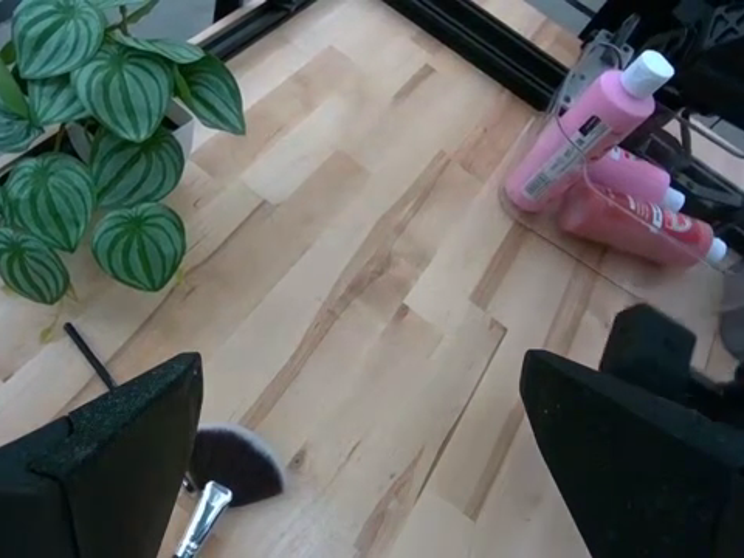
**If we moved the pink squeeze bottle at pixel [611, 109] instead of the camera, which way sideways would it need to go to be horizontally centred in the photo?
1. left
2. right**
1

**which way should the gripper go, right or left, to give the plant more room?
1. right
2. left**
1

